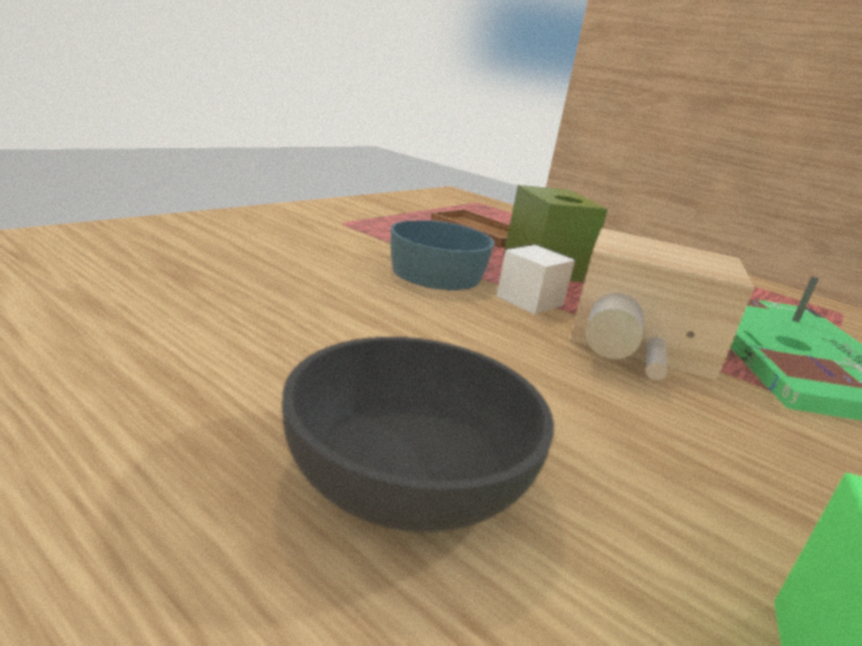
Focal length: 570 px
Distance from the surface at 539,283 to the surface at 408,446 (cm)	19.7
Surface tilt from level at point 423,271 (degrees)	79
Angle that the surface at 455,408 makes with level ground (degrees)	48
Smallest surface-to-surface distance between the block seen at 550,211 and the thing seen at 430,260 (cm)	4.2
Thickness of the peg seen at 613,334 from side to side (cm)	3.1
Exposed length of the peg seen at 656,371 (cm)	3.8
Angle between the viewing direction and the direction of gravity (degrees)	66
